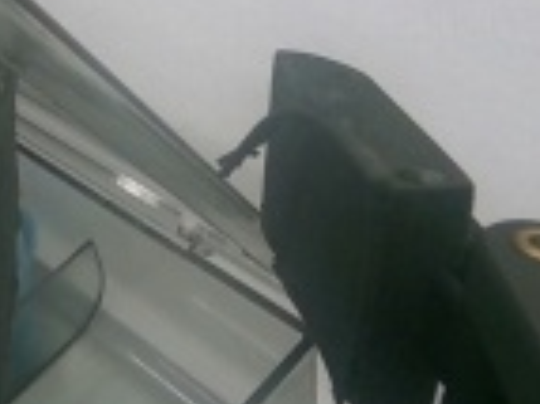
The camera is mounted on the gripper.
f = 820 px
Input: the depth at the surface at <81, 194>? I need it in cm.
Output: 17.5cm
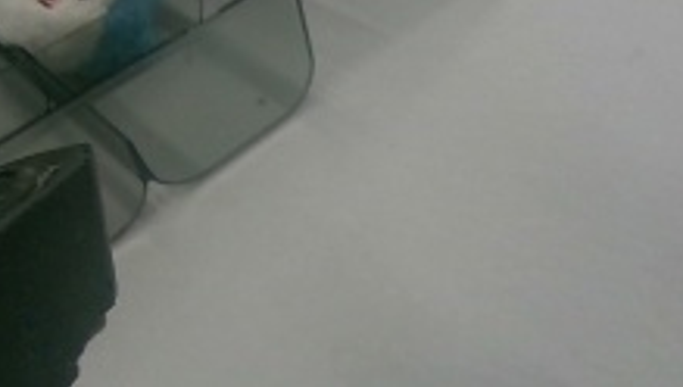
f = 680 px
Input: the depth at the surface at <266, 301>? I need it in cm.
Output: 16.5cm
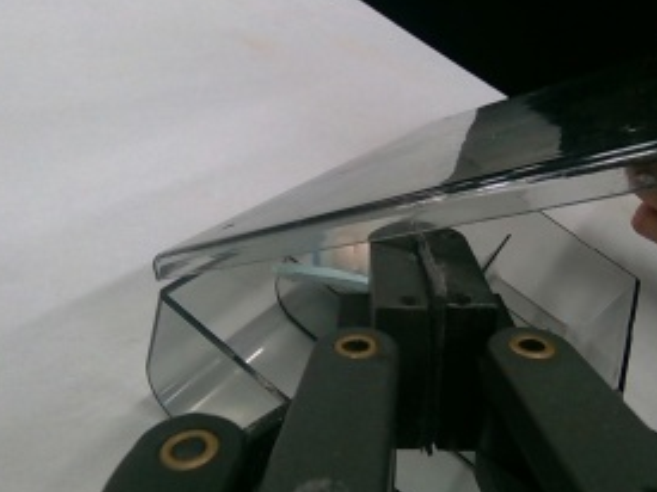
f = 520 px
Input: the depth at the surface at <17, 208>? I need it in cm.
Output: 19.4cm
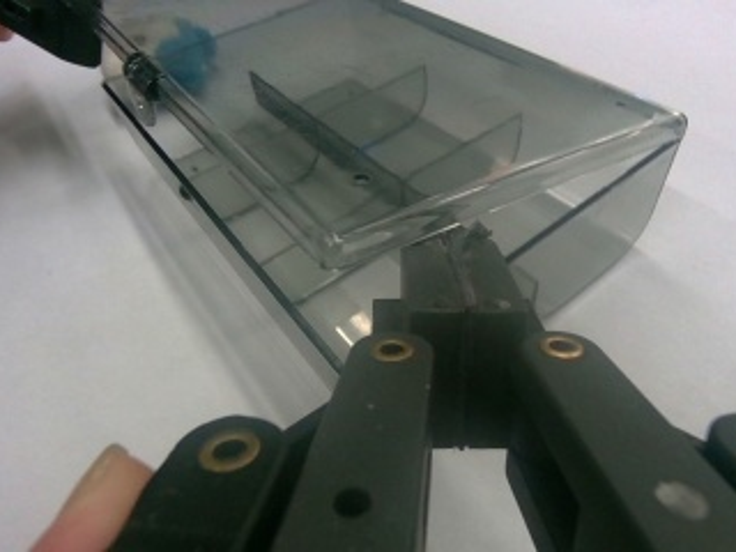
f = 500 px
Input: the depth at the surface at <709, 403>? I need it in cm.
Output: 13.1cm
